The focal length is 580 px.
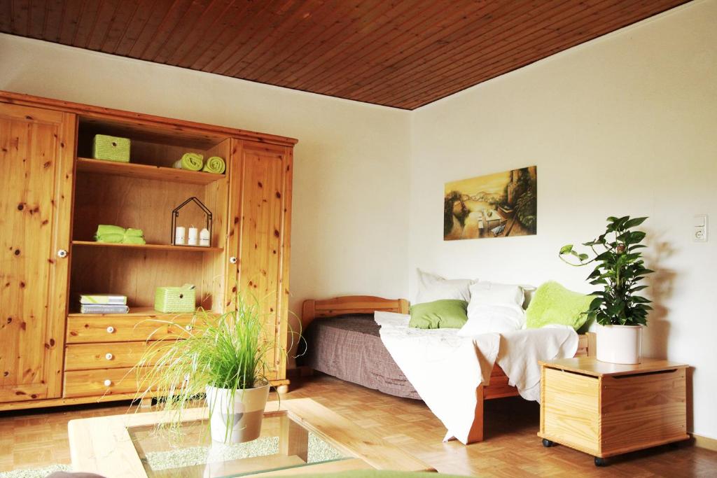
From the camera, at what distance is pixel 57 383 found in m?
3.54

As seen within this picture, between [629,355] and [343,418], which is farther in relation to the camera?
[629,355]

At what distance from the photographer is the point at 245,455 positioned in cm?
173

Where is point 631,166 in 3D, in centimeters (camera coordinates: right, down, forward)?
(170, -45, 362)

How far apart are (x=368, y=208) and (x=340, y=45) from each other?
1.76 metres

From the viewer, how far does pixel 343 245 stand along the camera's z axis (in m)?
5.25

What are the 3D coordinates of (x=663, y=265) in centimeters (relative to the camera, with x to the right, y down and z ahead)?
(179, 16, 339)

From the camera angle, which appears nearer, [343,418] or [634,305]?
[343,418]

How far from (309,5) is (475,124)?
199 cm

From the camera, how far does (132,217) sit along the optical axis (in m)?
4.29

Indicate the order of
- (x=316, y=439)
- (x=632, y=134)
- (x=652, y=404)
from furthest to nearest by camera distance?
1. (x=632, y=134)
2. (x=652, y=404)
3. (x=316, y=439)

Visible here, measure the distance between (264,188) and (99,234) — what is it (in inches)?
45.6

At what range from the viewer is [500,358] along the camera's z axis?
10.6 ft

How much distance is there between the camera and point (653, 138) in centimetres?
350

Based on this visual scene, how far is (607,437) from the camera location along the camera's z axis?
283 centimetres

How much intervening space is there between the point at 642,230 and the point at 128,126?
3.37m

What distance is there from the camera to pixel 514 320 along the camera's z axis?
3908 millimetres

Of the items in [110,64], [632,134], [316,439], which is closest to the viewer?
[316,439]

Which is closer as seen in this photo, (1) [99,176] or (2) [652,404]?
(2) [652,404]

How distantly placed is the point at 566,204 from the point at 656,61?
1.05 metres

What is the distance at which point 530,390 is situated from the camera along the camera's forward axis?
11.0 feet

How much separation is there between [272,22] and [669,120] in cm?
249

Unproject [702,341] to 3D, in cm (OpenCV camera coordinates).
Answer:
(190, 57, 320)
